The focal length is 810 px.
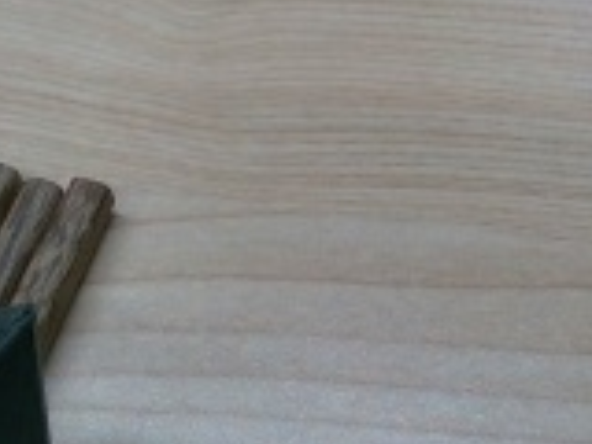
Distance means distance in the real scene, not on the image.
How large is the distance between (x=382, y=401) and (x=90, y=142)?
67 mm

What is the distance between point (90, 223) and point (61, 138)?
24 millimetres

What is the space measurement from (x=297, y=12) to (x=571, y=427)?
0.305 ft

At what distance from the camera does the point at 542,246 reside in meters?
0.126

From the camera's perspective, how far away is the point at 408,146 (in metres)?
0.139

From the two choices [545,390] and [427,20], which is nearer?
[545,390]

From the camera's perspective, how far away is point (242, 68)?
0.492 ft

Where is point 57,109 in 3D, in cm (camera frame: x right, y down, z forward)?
(-4.2, -2.0, 14.4)

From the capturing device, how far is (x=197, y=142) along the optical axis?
13.9cm

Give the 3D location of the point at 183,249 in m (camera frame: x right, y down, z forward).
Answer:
(-0.017, 0.005, 0.126)

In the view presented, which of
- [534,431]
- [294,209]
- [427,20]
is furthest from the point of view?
[427,20]

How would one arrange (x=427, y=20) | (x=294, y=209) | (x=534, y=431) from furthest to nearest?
(x=427, y=20)
(x=294, y=209)
(x=534, y=431)

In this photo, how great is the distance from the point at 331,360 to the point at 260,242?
2.3cm

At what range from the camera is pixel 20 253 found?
119mm

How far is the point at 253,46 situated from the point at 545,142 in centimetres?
5.6

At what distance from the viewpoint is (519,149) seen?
138mm

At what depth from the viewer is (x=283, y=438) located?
108 mm

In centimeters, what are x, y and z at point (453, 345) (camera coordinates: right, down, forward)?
(2.3, 1.8, 11.6)

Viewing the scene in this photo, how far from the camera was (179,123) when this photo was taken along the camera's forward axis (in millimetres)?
142

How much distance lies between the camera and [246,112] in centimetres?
14.3

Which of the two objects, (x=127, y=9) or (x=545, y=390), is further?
(x=127, y=9)

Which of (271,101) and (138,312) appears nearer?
(138,312)
